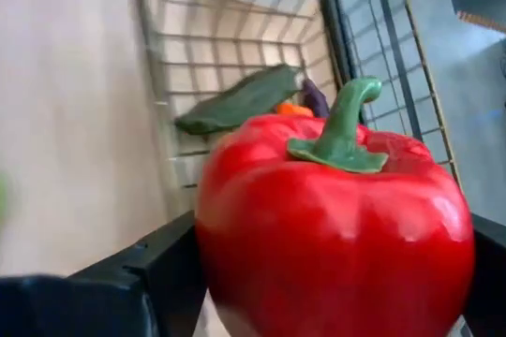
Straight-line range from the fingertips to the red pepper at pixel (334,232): 0.045 meters.
